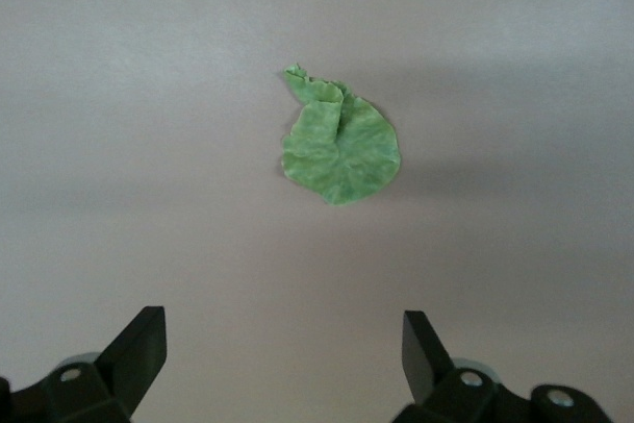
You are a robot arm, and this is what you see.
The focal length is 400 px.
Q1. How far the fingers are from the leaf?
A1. About 25.3 cm from the leaf.

